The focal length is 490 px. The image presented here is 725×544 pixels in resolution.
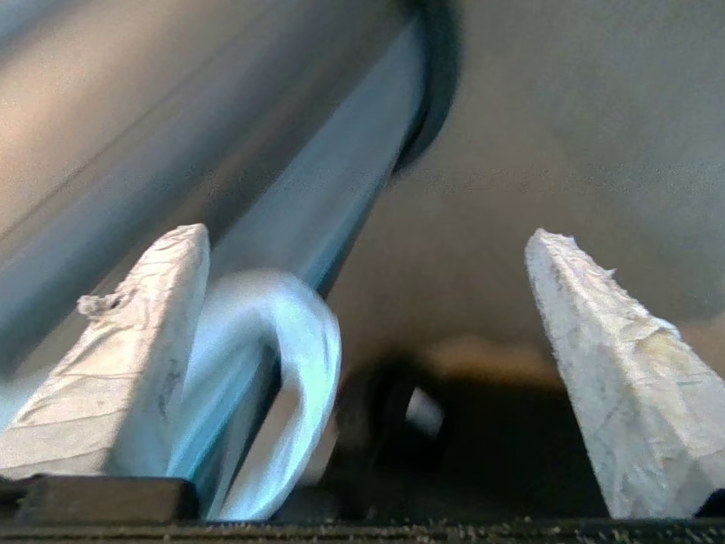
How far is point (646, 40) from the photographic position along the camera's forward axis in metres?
0.280

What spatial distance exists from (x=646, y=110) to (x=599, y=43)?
52 mm

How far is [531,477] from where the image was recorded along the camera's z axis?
1.400 ft

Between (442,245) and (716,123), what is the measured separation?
0.675 feet

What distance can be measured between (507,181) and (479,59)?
0.311 ft

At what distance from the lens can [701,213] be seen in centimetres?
34.2

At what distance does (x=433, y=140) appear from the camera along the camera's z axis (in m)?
0.374

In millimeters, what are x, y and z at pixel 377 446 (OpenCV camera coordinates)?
(14, 172, 480)

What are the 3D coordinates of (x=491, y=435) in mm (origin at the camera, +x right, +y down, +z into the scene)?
(122, 157, 473)

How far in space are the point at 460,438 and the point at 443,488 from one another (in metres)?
0.059

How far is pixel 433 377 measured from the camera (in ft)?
1.800

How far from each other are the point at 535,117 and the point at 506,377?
286mm

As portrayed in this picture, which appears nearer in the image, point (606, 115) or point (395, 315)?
point (606, 115)

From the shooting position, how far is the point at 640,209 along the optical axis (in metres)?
0.353

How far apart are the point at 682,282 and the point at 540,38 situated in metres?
0.221

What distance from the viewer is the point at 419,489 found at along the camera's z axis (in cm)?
43.9

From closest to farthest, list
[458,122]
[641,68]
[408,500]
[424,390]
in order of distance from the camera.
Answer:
1. [641,68]
2. [458,122]
3. [408,500]
4. [424,390]

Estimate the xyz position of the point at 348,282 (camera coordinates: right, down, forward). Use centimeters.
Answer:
(-1.7, 1.2, 53.1)

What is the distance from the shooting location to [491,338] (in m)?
0.508

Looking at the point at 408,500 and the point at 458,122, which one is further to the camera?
the point at 408,500

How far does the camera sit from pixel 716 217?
0.340 metres

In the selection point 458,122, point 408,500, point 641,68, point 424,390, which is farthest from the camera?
point 424,390

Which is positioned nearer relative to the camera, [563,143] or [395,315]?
[563,143]
